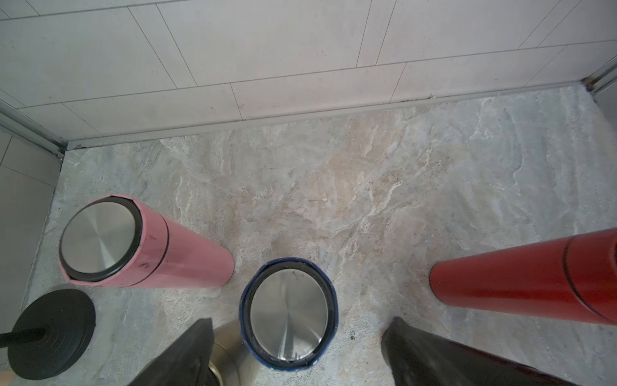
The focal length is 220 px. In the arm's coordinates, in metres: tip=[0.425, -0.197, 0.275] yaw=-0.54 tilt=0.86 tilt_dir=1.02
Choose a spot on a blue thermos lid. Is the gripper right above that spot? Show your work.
Blue thermos lid: pixel (288, 311)
Where the gripper would land: (299, 316)
Gap right in the picture ~ -0.007 m
Gap up in the picture ~ 0.003 m
Picture right, in the arm's axes = (cos(yaw), sin(yaw)) = (cos(-0.54), sin(-0.54)) = (0.858, -0.514)
Picture up, in the arm's axes = (-sin(yaw), cos(yaw)) = (0.514, 0.858)
Move = gap right * picture right + gap up * picture up = -0.007 * (0.858, -0.514) + 0.003 * (0.514, 0.858) = (-0.004, 0.006) m
Goal = tip + move = (0.425, -0.197) + (-0.004, 0.006) = (0.421, -0.191) m
Length of the move = sqrt((-0.004)**2 + 0.006**2) = 0.007 m
Lined up (within 0.02 m)? 0.007 < 0.02, so yes
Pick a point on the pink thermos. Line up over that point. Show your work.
Pink thermos: pixel (147, 248)
Where the gripper would land: (299, 316)
Gap right in the picture ~ -0.112 m
Gap up in the picture ~ 0.043 m
Picture right, in the arm's axes = (cos(yaw), sin(yaw)) = (cos(-0.54), sin(-0.54)) = (0.858, -0.514)
Picture up, in the arm's axes = (-sin(yaw), cos(yaw)) = (0.514, 0.858)
Move = gap right * picture right + gap up * picture up = -0.112 * (0.858, -0.514) + 0.043 * (0.514, 0.858) = (-0.074, 0.094) m
Goal = tip + move = (0.425, -0.197) + (-0.074, 0.094) = (0.351, -0.103) m
Length of the move = sqrt((-0.074)**2 + 0.094**2) = 0.120 m
Lined up before the move (within 0.02 m)? 0.120 >= 0.02, so no
